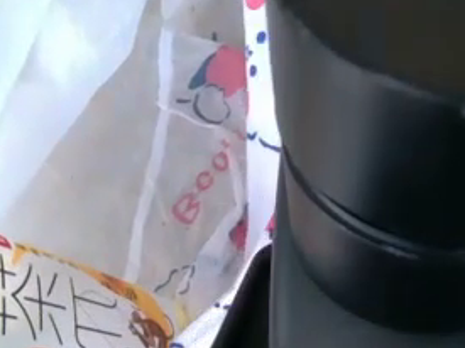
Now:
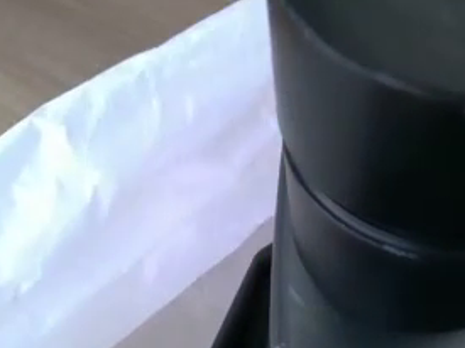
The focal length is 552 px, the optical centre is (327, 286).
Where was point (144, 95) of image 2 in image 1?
out of view
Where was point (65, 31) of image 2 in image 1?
out of view
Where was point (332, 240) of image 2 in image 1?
on the gripper
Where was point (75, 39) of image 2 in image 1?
out of view
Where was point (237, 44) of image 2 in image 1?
out of view
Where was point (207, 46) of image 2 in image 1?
out of view
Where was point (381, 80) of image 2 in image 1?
on the gripper
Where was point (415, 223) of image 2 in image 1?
on the gripper
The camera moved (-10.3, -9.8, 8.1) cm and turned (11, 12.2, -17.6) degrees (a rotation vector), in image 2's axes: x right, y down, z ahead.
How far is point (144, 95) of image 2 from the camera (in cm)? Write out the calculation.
Match in image 1: out of view, so can't triangulate
Depth by eye ≈ 14.8 cm
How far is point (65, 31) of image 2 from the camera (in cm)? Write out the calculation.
Match in image 1: out of view, so can't triangulate
Depth by eye ≈ 37.7 cm
